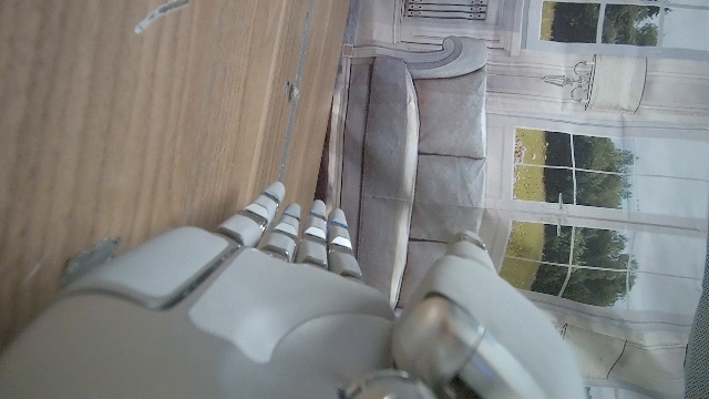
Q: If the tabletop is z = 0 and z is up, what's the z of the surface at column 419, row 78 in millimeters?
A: 190 millimetres.
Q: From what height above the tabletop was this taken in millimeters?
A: 103 millimetres.
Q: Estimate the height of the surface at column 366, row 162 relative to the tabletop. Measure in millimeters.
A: 105 millimetres.
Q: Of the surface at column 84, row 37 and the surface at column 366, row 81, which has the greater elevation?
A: The surface at column 366, row 81.
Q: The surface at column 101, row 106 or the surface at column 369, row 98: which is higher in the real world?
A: The surface at column 369, row 98.
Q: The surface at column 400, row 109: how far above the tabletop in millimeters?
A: 157 millimetres.
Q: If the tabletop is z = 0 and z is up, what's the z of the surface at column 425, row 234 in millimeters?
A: 271 millimetres.
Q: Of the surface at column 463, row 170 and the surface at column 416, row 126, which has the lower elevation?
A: The surface at column 416, row 126.
